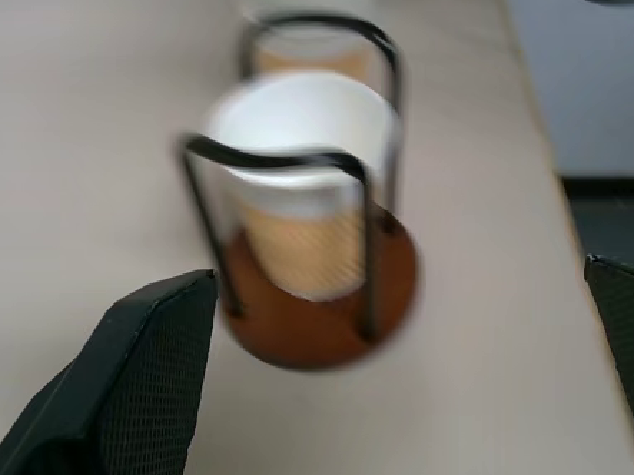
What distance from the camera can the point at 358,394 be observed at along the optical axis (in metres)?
0.245

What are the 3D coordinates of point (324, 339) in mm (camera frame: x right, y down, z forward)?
(3, 46, 255)

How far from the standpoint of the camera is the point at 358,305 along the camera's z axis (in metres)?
0.262

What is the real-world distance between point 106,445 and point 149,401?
0.41 inches

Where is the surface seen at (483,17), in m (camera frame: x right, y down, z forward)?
(0.120, -0.159, 0.396)

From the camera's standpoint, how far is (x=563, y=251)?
0.922 ft

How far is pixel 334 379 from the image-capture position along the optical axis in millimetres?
249

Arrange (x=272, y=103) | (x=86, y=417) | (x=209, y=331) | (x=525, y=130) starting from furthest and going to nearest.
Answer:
(x=525, y=130) → (x=272, y=103) → (x=209, y=331) → (x=86, y=417)

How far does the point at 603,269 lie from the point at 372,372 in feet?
0.540

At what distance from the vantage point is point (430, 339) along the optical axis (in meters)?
0.258

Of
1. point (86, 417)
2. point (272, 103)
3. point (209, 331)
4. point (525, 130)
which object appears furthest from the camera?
point (525, 130)

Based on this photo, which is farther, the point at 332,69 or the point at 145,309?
the point at 332,69

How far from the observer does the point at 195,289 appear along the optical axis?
0.092m

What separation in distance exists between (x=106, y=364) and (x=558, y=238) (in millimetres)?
264

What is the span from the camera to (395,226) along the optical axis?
0.286m

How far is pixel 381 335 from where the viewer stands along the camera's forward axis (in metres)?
0.256

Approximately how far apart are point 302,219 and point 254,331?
72 mm

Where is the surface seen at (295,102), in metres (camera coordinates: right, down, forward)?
(-0.009, -0.059, 0.246)

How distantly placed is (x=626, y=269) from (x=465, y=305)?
0.179 metres

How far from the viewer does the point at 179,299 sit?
8.5 centimetres

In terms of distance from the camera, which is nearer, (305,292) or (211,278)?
(211,278)

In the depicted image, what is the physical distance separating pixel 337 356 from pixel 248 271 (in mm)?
62
